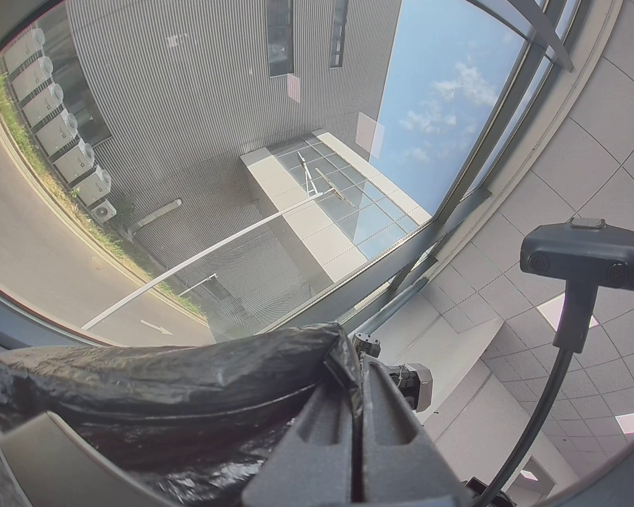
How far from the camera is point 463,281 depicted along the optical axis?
2.816m

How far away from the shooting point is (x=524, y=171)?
141.7 cm

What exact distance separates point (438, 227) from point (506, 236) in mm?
1123

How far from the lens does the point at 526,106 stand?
3.573ft

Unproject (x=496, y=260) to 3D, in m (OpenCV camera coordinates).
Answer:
(2.152, 0.103, 2.165)

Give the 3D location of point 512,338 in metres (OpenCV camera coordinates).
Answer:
(2.762, 1.271, 2.345)

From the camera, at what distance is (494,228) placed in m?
2.026

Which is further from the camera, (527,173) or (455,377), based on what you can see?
(455,377)

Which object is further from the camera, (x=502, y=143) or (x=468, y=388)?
(x=468, y=388)

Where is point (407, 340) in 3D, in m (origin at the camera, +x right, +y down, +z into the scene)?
(1.503, 1.493, 3.438)

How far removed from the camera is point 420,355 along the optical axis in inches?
128.74

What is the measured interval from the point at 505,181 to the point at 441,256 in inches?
61.87

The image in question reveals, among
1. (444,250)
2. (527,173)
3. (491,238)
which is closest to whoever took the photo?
(527,173)

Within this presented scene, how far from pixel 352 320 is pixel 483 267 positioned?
1.860m

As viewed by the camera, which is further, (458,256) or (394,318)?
(394,318)

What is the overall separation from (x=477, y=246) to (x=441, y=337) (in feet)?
6.302

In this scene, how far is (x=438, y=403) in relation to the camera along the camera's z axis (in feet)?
6.665

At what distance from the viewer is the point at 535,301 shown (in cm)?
183.6

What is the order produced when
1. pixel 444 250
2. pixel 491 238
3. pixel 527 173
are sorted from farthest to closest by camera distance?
1. pixel 444 250
2. pixel 491 238
3. pixel 527 173

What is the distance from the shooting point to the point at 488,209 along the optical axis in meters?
1.954

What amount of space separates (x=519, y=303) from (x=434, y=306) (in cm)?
172.9

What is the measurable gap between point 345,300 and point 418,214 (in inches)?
30.10

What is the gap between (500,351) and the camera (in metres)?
2.662
